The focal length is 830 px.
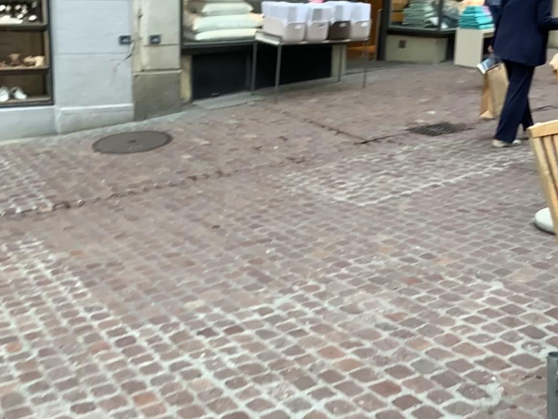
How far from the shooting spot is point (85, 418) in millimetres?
2958

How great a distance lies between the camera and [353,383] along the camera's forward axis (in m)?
3.08

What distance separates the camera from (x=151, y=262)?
14.9 ft

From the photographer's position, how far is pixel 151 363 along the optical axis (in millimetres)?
3345

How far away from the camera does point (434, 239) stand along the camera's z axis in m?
4.59

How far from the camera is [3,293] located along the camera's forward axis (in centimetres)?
421

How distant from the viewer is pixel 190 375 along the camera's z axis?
323 centimetres

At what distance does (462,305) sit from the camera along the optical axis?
3.70 m
